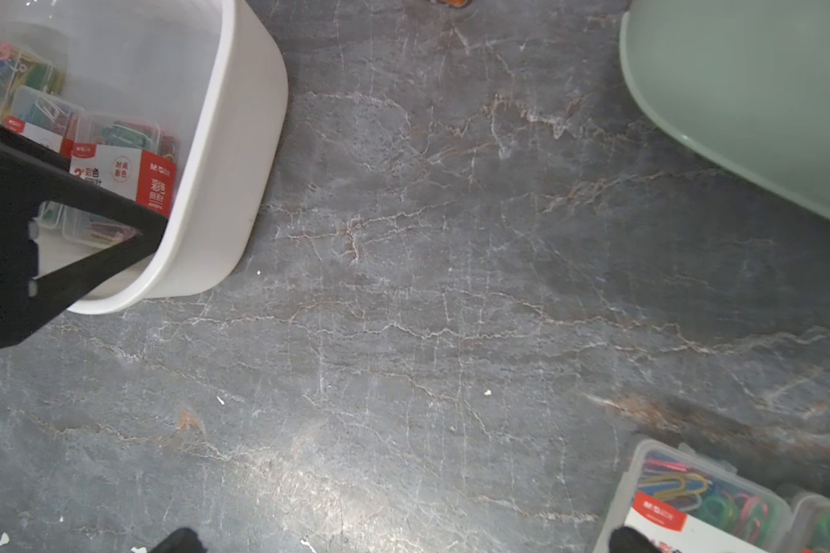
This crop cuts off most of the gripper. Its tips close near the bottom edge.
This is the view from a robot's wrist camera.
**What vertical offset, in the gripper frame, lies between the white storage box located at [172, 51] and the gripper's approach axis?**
0.103 m up

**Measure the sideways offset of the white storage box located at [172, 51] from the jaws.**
0.142 m left

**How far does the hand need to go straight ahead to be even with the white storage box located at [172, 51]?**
roughly 0.220 m

